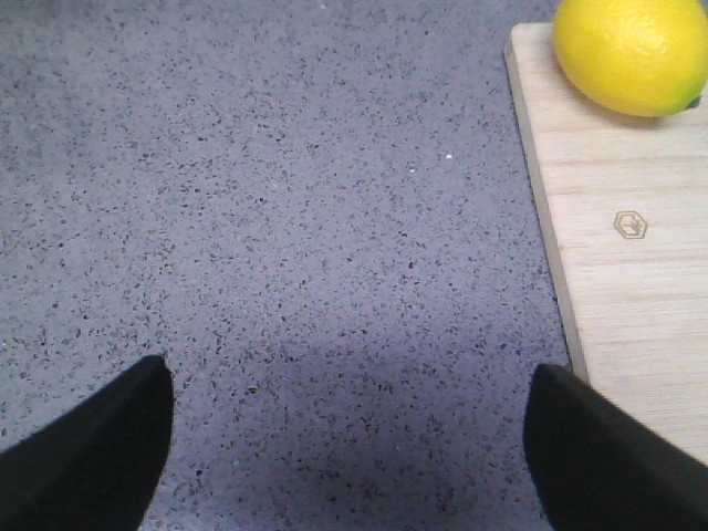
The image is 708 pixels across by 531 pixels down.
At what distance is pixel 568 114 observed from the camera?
1.020 feet

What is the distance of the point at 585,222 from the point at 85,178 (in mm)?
271

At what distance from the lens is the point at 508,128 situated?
0.329 m

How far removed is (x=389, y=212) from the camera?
304 mm

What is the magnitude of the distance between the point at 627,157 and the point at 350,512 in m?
0.232

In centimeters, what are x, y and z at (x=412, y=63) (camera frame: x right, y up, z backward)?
(3.6, 11.3, -34.5)

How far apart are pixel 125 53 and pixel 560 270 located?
28.5 cm

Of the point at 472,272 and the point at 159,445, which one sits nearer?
the point at 159,445

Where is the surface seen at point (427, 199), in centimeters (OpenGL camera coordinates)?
(4.1, 2.5, -30.8)

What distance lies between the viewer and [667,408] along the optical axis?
0.249m

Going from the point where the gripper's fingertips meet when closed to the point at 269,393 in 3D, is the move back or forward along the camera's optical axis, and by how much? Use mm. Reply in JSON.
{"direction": "forward", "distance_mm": 146}

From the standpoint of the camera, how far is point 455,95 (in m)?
0.337

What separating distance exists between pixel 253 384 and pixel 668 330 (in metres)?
0.200

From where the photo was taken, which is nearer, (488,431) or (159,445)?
(159,445)

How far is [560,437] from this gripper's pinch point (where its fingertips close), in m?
0.041

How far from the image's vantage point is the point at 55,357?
26.6 centimetres

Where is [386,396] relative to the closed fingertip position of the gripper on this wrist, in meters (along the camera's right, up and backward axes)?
(0.016, -0.041, -0.148)

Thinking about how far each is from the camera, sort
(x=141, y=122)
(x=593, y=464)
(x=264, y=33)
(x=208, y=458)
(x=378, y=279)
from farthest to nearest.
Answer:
(x=264, y=33), (x=141, y=122), (x=378, y=279), (x=208, y=458), (x=593, y=464)

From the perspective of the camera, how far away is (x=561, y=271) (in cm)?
27.7

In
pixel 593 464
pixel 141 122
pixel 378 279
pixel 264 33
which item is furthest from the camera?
pixel 264 33

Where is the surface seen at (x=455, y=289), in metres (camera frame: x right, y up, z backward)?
(0.053, -0.024, -0.288)

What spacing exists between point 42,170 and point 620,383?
1.041 ft

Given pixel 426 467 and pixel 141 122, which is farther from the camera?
pixel 141 122

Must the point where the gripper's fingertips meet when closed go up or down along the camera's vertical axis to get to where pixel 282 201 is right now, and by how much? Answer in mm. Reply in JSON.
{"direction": "up", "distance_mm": 56}

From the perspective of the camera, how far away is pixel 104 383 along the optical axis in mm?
262

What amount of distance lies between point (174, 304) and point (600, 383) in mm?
209

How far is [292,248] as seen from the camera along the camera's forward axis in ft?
0.960
